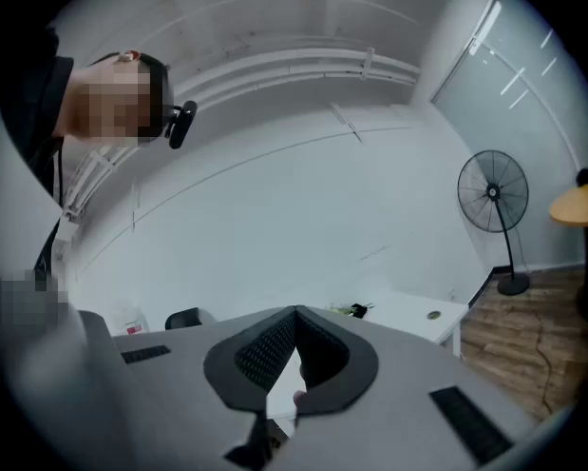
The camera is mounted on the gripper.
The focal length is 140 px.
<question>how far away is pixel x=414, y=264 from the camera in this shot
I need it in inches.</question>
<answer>37.0 in</answer>
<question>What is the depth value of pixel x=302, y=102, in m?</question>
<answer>1.362 m</answer>
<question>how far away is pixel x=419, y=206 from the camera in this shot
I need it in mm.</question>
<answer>1045 mm</answer>
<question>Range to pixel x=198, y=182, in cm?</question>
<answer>114.2 cm</answer>
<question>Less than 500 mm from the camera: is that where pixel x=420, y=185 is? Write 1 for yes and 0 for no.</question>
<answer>0</answer>
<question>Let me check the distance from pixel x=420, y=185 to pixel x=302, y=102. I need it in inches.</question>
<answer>63.6 in</answer>
